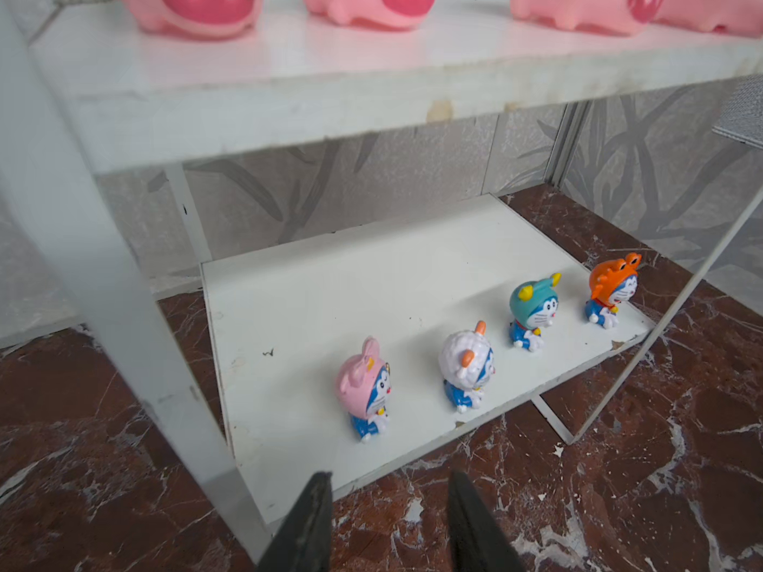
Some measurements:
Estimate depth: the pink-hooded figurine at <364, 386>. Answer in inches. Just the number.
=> 6.8
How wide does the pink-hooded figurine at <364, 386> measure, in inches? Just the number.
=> 1.0
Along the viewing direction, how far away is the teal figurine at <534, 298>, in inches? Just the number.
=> 8.7
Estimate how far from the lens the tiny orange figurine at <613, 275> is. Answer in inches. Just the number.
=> 9.4
